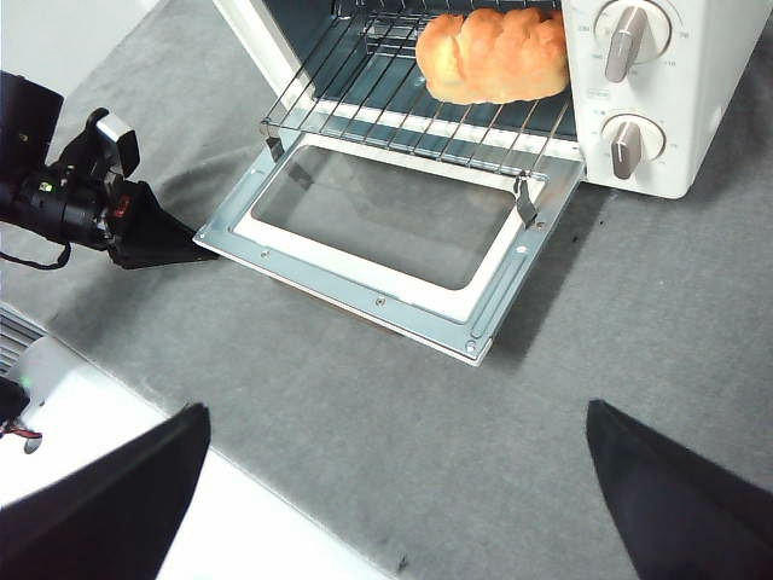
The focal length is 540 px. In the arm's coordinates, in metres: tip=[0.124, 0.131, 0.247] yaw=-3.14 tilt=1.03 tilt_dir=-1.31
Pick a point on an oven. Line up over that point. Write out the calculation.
Oven: at (627, 83)
Spot straight below the gripper: (560, 567)
Error right in the image ~ 0.089 m
Error up in the image ~ 0.215 m
Image right, in the arm's axes = (cos(yaw), sin(yaw)) = (cos(-3.14), sin(-3.14)) = (-1.000, -0.002)
Image up, in the arm's axes = (-sin(yaw), cos(yaw)) = (0.002, -1.000)
Move = error right * image right + error up * image up = 0.089 * (-1.000, -0.002) + 0.215 * (0.002, -1.000) = (-0.089, -0.215) m
Goal = tip + move = (0.124, 0.131) + (-0.089, -0.215) = (0.035, -0.084) m
Length of the move = sqrt((-0.089)**2 + (-0.215)**2) = 0.233 m
Already lined up (within 0.02 m)? 0.233 >= 0.02, so no
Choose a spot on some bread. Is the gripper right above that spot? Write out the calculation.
Bread: at (493, 54)
Spot straight below the gripper: (560, 567)
Error right in the image ~ 0.022 m (measured parallel to the ground, though from here the point appears left of the landing spot)
Error up in the image ~ 0.270 m
Image right, in the arm's axes = (cos(yaw), sin(yaw)) = (cos(-3.14), sin(-3.14)) = (-1.000, -0.002)
Image up, in the arm's axes = (-sin(yaw), cos(yaw)) = (0.002, -1.000)
Move = error right * image right + error up * image up = 0.022 * (-1.000, -0.002) + 0.270 * (0.002, -1.000) = (-0.021, -0.270) m
Goal = tip + move = (0.124, 0.131) + (-0.021, -0.270) = (0.103, -0.139) m
Length of the move = sqrt((-0.021)**2 + (-0.270)**2) = 0.271 m
Lined up (within 0.02 m)? 0.271 >= 0.02, so no
